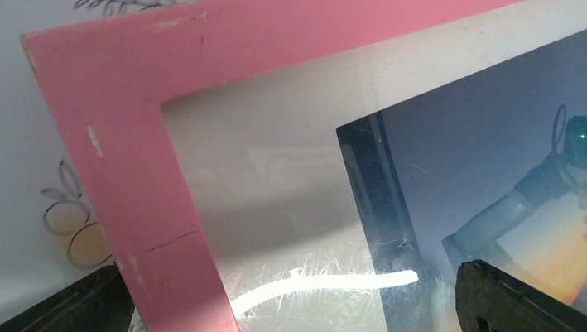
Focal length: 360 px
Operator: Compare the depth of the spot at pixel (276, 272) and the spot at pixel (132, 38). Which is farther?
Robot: The spot at pixel (276, 272).
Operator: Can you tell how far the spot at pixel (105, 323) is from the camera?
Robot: 8.3 centimetres.
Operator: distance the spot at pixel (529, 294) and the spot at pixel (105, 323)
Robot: 9.1 centimetres.
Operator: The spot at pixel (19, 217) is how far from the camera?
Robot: 8.5 centimetres.
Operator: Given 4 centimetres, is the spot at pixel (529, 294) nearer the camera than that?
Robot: No.
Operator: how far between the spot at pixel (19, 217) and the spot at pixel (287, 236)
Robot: 7.4 centimetres.
